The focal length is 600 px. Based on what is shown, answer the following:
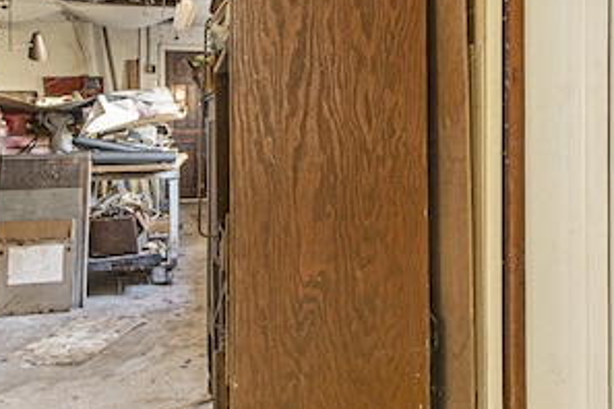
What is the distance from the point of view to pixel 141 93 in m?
4.71

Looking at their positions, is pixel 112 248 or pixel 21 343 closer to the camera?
pixel 21 343

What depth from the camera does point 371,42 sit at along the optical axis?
1348 mm

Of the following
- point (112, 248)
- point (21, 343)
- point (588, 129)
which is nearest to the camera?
point (588, 129)

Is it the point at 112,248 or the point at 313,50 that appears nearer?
the point at 313,50

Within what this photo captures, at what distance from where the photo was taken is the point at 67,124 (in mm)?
4173

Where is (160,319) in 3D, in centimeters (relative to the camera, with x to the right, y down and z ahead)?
(-87, 67, 375)

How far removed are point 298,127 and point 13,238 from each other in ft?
10.2

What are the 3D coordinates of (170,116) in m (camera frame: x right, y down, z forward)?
(-1.05, -0.70, 4.69)

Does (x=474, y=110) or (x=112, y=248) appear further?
(x=112, y=248)

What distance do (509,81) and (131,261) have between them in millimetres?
3472

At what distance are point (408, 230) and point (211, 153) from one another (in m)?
0.77

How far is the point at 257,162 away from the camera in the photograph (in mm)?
1336

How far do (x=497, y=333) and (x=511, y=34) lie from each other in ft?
2.19

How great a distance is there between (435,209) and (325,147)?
0.32m

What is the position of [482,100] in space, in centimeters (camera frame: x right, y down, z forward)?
(40, -24, 132)

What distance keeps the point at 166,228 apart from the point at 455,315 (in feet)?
13.3

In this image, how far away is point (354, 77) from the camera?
1347mm

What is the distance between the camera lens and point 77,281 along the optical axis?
3.96 m

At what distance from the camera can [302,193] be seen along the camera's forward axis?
53.5 inches

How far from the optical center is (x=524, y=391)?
136 cm

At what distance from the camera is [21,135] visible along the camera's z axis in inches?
170

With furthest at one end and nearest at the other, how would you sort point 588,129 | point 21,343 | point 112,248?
point 112,248, point 21,343, point 588,129
